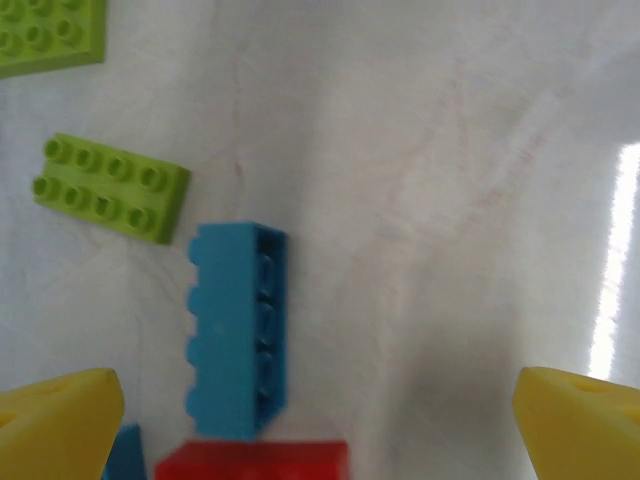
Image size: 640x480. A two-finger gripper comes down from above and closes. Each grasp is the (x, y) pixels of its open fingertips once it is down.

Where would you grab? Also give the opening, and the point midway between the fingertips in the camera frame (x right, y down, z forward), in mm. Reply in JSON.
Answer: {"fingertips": [[190, 317], [312, 321]], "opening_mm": 46, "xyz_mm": [-23, 28, 139]}

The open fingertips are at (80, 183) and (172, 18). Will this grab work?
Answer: No

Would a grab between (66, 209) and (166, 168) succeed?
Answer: No

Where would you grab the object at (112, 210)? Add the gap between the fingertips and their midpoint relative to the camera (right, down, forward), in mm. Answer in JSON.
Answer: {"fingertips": [[94, 250], [132, 126]], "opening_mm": 54, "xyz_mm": [-83, -22, 162]}

